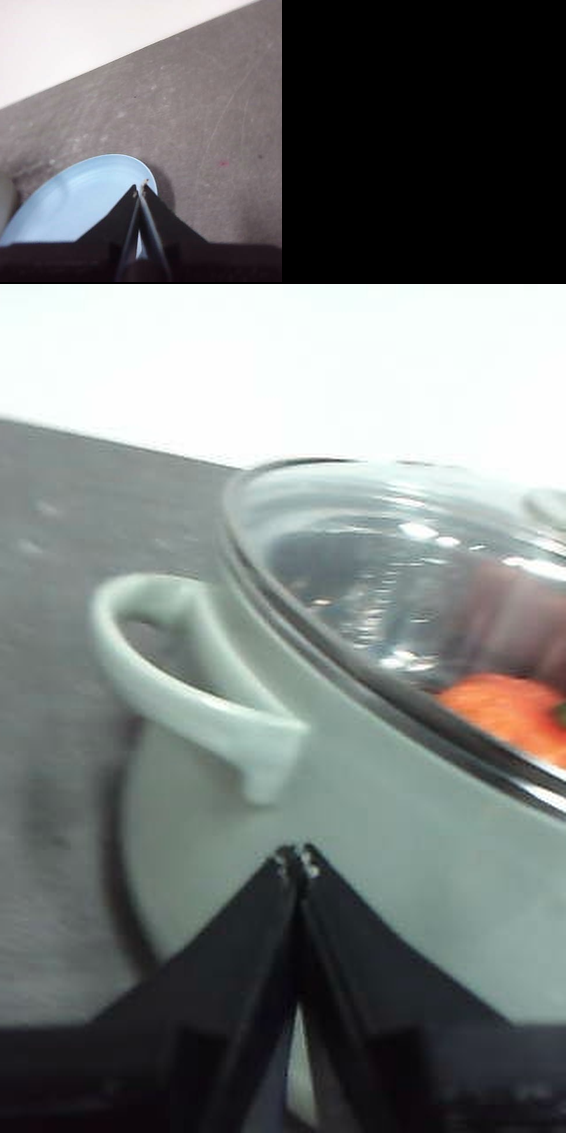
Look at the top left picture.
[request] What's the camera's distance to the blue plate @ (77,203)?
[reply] The blue plate @ (77,203) sits about 33.6 cm away.
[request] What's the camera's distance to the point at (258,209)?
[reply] The point at (258,209) sits about 23.0 cm away.
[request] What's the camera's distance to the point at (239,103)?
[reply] The point at (239,103) sits about 35.3 cm away.
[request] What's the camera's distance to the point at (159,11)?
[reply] The point at (159,11) sits about 67.2 cm away.
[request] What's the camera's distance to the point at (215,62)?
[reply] The point at (215,62) sits about 47.2 cm away.
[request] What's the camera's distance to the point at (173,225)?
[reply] The point at (173,225) sits about 8.8 cm away.
